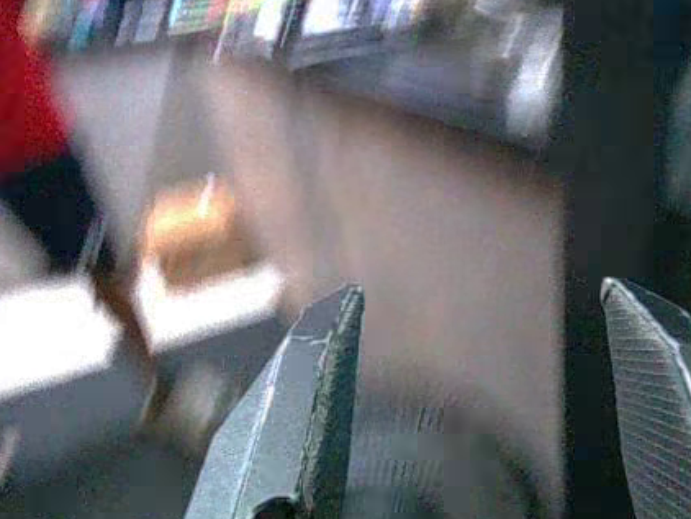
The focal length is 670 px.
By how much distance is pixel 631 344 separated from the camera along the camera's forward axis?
92 millimetres

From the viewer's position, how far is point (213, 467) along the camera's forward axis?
0.08 metres

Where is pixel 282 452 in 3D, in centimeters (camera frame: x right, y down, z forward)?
(-0.7, 2.1, 7.3)

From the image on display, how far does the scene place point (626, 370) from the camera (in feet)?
0.30

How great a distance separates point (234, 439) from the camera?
78 millimetres

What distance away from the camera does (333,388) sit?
0.08m

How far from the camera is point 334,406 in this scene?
84mm

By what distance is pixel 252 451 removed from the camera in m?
0.07

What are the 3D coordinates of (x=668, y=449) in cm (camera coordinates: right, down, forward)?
(3.9, 2.3, 7.8)

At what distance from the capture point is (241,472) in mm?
72

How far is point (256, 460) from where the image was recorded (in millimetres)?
73
